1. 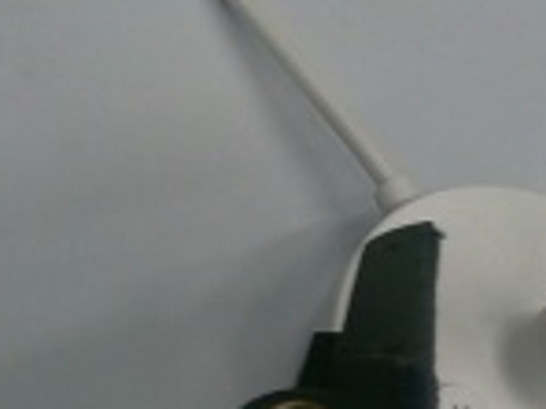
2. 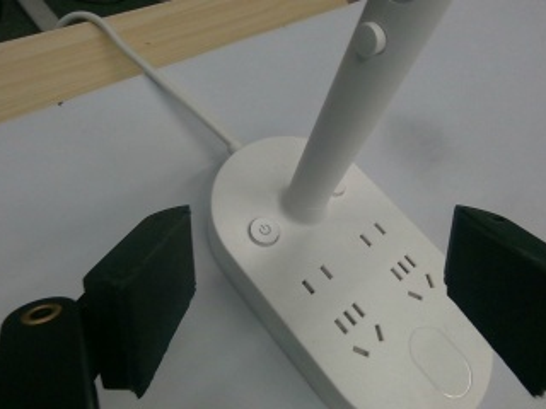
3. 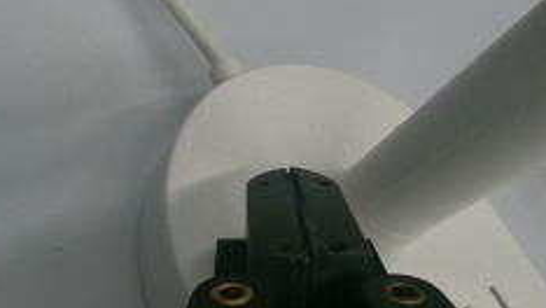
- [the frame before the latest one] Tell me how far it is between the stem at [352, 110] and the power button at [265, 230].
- Best guess: 83 millimetres.
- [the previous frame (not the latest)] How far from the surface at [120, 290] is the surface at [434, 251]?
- Roughly 186 millimetres.
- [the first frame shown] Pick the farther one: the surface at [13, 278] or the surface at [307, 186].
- The surface at [307, 186], I'd say.
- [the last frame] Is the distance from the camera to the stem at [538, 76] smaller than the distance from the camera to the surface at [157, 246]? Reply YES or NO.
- YES
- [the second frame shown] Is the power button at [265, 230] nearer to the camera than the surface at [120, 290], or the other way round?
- the surface at [120, 290]
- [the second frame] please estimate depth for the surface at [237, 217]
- 195 millimetres from the camera.
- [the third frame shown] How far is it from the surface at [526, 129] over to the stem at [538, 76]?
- roughly 10 millimetres
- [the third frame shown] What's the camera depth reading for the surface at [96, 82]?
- It's 155 millimetres away.
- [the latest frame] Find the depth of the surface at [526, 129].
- Looks like 84 millimetres.
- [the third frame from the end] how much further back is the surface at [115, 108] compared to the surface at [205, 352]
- 32 millimetres behind.
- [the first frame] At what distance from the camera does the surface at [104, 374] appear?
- Around 182 millimetres.
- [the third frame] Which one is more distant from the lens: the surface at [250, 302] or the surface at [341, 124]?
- Probably the surface at [341, 124].
